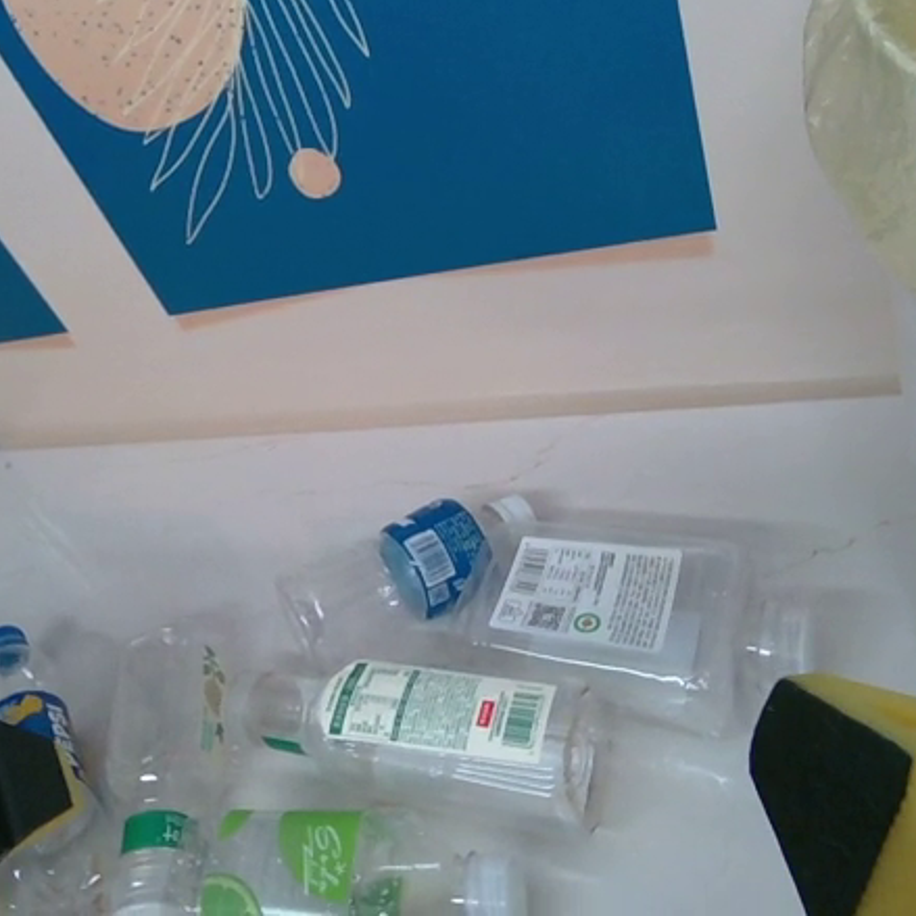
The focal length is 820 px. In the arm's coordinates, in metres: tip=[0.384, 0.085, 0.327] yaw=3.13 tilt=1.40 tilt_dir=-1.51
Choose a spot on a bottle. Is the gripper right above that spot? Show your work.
Bottle: at (380, 862)
Where the gripper would land: below the image
Offset right in the image ~ -0.095 m
Offset up in the image ~ 0.107 m
Image right, in the arm's axes = (cos(yaw), sin(yaw)) = (cos(3.13), sin(3.13)) = (-1.000, 0.012)
Image up, in the arm's axes = (-sin(yaw), cos(yaw)) = (-0.012, -1.000)
Move = offset right * image right + offset up * image up = -0.095 * (-1.000, 0.012) + 0.107 * (-0.012, -1.000) = (0.094, -0.108) m
New position = tip + move = (0.384, 0.085) + (0.094, -0.108) = (0.478, -0.023) m
Distance to move = sqrt(0.094**2 + (-0.108)**2) = 0.143 m
Lined up (within 0.02 m)? 0.143 >= 0.02, so no
